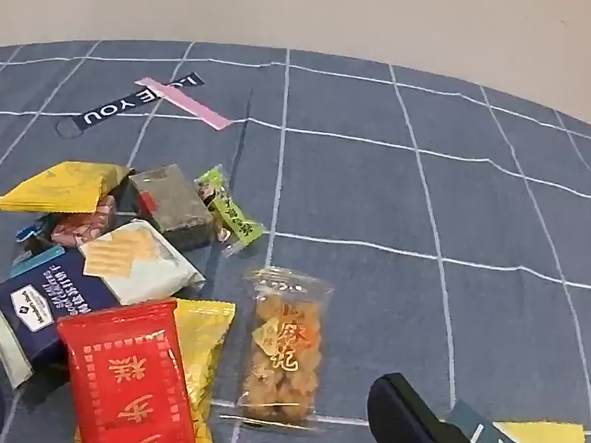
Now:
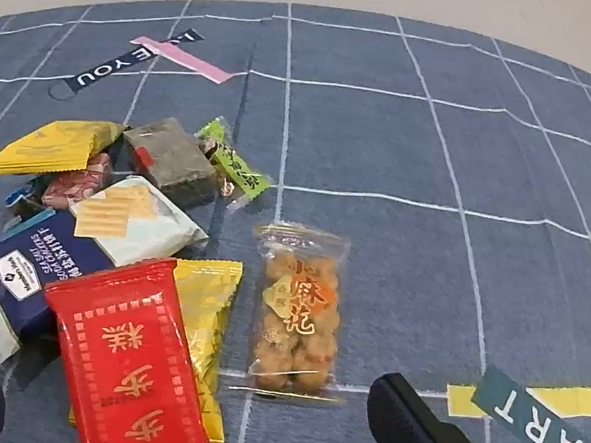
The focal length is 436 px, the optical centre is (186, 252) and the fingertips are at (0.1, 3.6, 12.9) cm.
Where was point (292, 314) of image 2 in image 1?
[278, 352]
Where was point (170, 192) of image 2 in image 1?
[171, 236]
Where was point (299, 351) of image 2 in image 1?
[283, 385]
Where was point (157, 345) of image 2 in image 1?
[157, 377]
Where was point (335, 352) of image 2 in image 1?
[315, 387]
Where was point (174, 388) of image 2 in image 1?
[171, 416]
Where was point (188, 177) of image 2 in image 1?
[188, 223]
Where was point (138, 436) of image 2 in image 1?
out of view
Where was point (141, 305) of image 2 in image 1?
[144, 341]
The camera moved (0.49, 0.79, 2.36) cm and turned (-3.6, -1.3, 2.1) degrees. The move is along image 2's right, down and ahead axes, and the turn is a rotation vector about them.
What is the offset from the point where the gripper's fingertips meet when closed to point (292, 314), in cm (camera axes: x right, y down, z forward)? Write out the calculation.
Same point in image 1: (278, 352)
Lens distortion: small
Corrected for the turn = (278, 352) rotated by (3.6, 1.3, -2.1) degrees = (290, 320)
Shift in y = 320 − 314 = 6 px, too small to triangulate
Depth by eye ≈ 20.1 cm
Right of the camera = (x − centre x) × depth ÷ focal length = (292 − 186) × 20.1 ÷ 436 = 4.9 cm
Down from the camera = (y − centre y) × depth ÷ focal length = (314 − 252) × 20.1 ÷ 436 = 2.9 cm
From the fingertips = (right, down, depth) − fingertips = (4.9, 2.9, 20.1) − (0.1, 3.6, 12.9) = (4.8, -0.7, 7.2) cm
If I closed now, would that point be between the fingertips? no
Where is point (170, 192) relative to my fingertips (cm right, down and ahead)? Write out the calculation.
Same point in image 1: (171, 236)
Lens distortion: small
Corrected for the turn = (171, 236) rotated by (3.6, 1.3, -2.1) degrees = (180, 209)
Shift in y = 209 − 192 = 17 px
Pixels from centre = 209 − 252 = -43 px
Depth = (focal length × move down − pixels from centre × move ahead) ÷ shift = (436 × 0.79 − (-43) × 2.36) ÷ 17 = (344.44 − (-101.48)) ÷ 17 = 445.92 ÷ 17 = 26.2 cm
Right of the camera = (x − centre x) × depth ÷ focal length = (170 − 186) × 26.2 ÷ 436 = -1.0 cm
Down from the camera = (y − centre y) × depth ÷ focal length = (192 − 252) × 26.2 ÷ 436 = -3.6 cm
From the fingertips = (right, down, depth) − fingertips = (-1.0, -3.6, 26.2) − (0.1, 3.6, 12.9) = (-1.1, -7.2, 13.3) cm
If I closed now, would that point be between the fingertips? no
